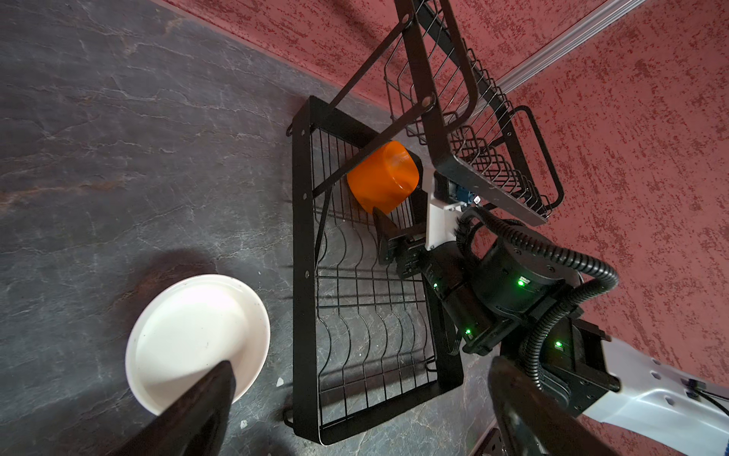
Need to know the nearer one: the white bowl near x=198, y=335 or the spot at pixel x=646, y=300.
=> the white bowl near x=198, y=335
Is the separation between the raised basket near x=432, y=130 and the camera under 140 mm?
=> no
Range to the spot at pixel x=247, y=426 in millimeters? A rough figure will do.
=> 268 mm
How much depth separates the spot at pixel x=74, y=276 from the spot at pixel x=182, y=38 in millimeters? A rough figure will do.
=> 130 mm
Depth check: is the spot at pixel x=340, y=352 in front of the spot at pixel x=438, y=225 from the camera's point of view?
=> no
What is the distance between the camera and the spot at pixel x=164, y=171 in millimeters? A rough figure will do.
=> 286 mm
